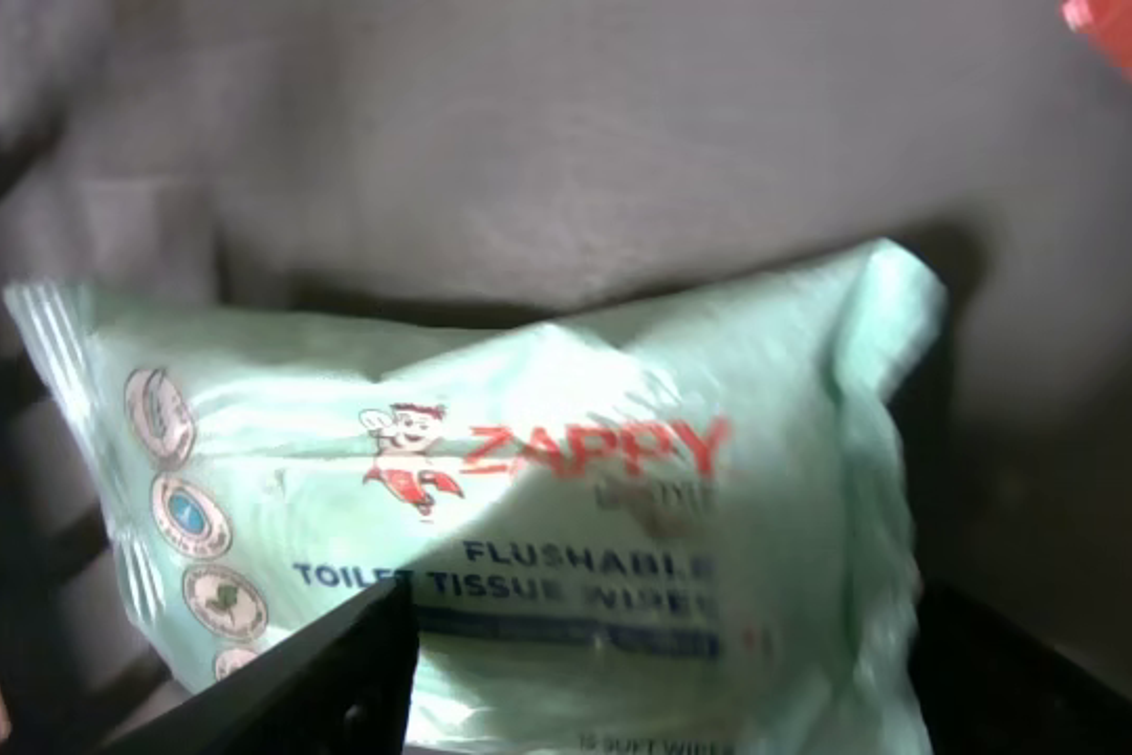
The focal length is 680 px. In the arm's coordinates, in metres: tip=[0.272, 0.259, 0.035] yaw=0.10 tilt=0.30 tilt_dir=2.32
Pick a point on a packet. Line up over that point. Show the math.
Packet: at (617, 472)
Spot straight below the gripper: (651, 619)
Error right in the image ≈ -0.001 m
Error up in the image ≈ 0.026 m
Image right, in the arm's axes = (cos(yaw), sin(yaw)) = (cos(0.10), sin(0.10)) = (0.995, 0.100)
Image up, in the arm's axes = (-sin(yaw), cos(yaw)) = (-0.100, 0.995)
Move = error right * image right + error up * image up = -0.001 * (0.995, 0.100) + 0.026 * (-0.100, 0.995) = (-0.004, 0.026) m
Target = tip + move = (0.272, 0.259) + (-0.004, 0.026) = (0.268, 0.285) m
Distance to move = sqrt((-0.004)^2 + 0.026^2) = 0.026 m
Lined up to begin with (within 0.02 m)? 0.026 >= 0.02, so no
